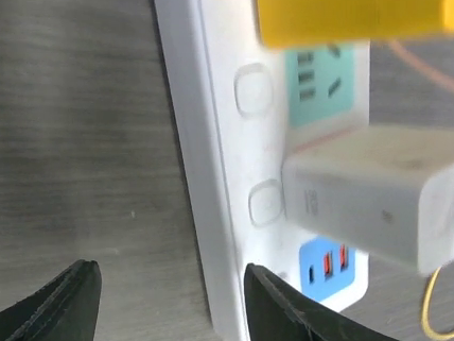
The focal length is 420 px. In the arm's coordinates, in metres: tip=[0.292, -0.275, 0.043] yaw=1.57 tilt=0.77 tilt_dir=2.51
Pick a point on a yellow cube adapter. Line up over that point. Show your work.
Yellow cube adapter: pixel (310, 4)
Spot straight below the gripper: (138, 252)
Offset right in the picture ≈ 0.028 m
Offset up in the picture ≈ 0.085 m
Picture right, in the arm's axes = (cos(yaw), sin(yaw)) = (cos(1.57), sin(1.57)) = (0.001, 1.000)
Picture up, in the arm's axes = (-sin(yaw), cos(yaw)) = (-1.000, 0.001)
Move = offset right × picture right + offset up × picture up = 0.028 × (0.001, 1.000) + 0.085 × (-1.000, 0.001) = (-0.085, 0.028) m
New position = tip + move = (0.292, -0.275) + (-0.085, 0.028) = (0.207, -0.247) m
Distance to move = √((-0.085)² + 0.028²) = 0.089 m
Lined up to begin with (within 0.02 m)? 0.089 ≥ 0.02, so no
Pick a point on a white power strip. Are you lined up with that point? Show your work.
White power strip: pixel (229, 83)
Spot straight below the gripper: (138, 252)
Offset right in the picture ≈ 0.019 m
Offset up in the picture ≈ 0.065 m
Picture right, in the arm's axes = (cos(yaw), sin(yaw)) = (cos(1.57), sin(1.57)) = (0.001, 1.000)
Picture up, in the arm's axes = (-sin(yaw), cos(yaw)) = (-1.000, 0.001)
Move = offset right × picture right + offset up × picture up = 0.019 × (0.001, 1.000) + 0.065 × (-1.000, 0.001) = (-0.065, 0.019) m
New position = tip + move = (0.292, -0.275) + (-0.065, 0.019) = (0.227, -0.256) m
Distance to move = √((-0.065)² + 0.019²) = 0.068 m
Lined up (within 0.02 m)? 0.068 ≥ 0.02, so no
